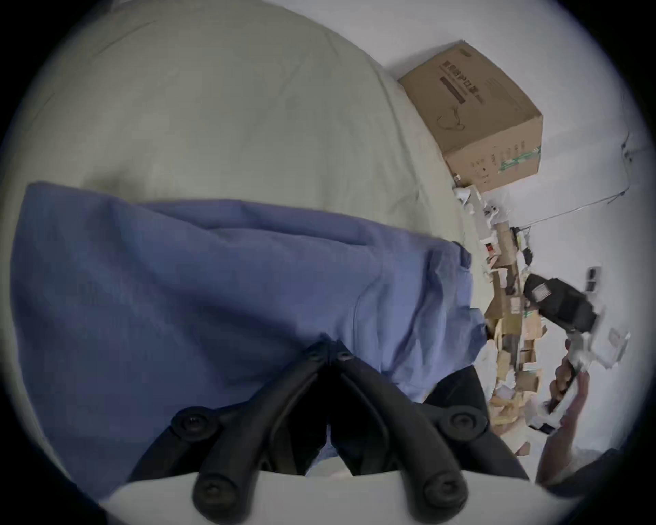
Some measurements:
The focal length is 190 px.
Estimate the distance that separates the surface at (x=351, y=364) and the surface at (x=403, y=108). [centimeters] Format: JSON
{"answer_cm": 64.3}

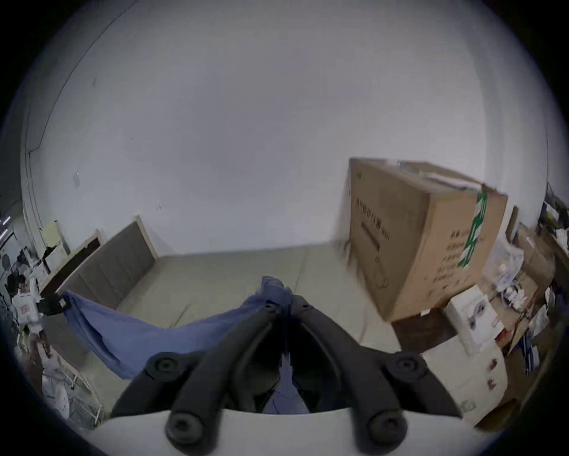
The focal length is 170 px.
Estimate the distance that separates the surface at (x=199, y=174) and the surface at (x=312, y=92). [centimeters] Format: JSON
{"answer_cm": 76.8}

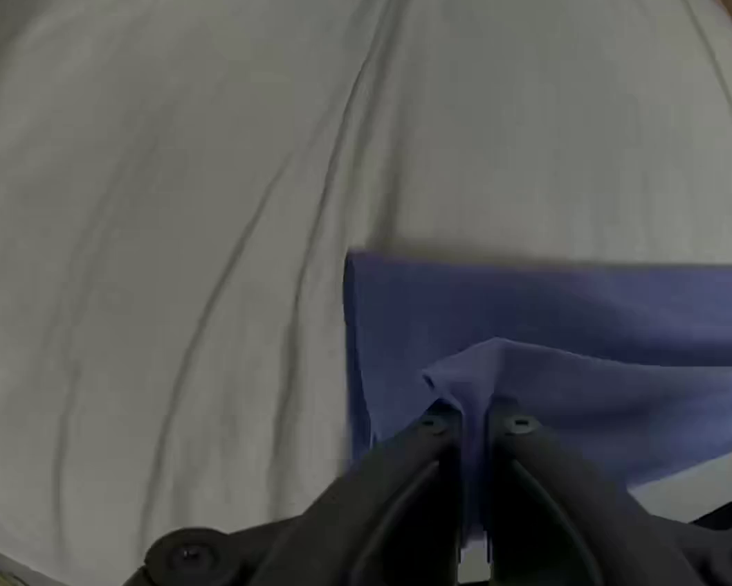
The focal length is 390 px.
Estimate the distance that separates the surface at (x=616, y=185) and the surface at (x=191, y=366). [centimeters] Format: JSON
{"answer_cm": 30.0}

